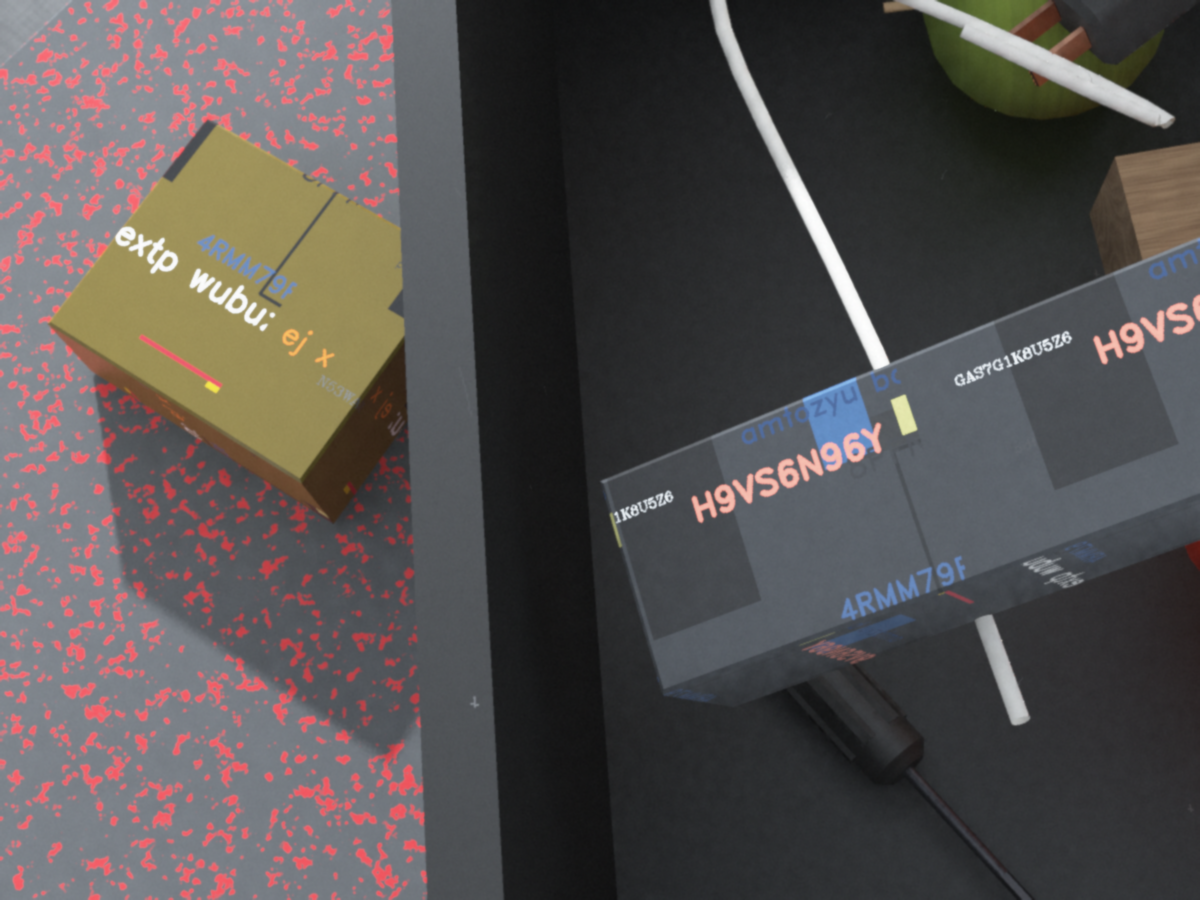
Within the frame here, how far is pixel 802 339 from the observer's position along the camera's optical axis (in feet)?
1.75

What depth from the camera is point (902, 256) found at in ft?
1.77

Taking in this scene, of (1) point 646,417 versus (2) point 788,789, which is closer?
(2) point 788,789

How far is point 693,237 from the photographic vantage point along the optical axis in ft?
1.80

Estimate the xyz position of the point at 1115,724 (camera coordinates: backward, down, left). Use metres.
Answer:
(-0.489, 0.066, -0.124)

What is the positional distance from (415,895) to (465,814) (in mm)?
176

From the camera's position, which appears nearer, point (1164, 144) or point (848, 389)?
point (848, 389)

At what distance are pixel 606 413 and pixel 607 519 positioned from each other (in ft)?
0.10

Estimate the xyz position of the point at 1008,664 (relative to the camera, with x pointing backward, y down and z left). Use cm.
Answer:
(-37.7, 4.0, -7.6)

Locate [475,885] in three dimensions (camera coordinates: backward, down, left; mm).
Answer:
(-327, 70, 20)

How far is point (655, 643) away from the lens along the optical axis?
0.37m

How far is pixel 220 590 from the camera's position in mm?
534

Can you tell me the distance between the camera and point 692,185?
1.818ft

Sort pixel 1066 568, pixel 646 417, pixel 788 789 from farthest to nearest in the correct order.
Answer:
pixel 646 417 → pixel 788 789 → pixel 1066 568

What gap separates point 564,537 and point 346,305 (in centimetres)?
9.8

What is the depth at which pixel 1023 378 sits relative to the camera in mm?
349

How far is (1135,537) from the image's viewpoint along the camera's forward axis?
35.0cm

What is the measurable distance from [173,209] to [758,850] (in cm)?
22.5

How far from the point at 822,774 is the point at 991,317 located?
12.8 centimetres

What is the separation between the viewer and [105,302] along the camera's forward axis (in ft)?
1.74

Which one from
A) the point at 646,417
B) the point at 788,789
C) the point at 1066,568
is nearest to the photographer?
the point at 1066,568

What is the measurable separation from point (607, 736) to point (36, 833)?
0.15 meters
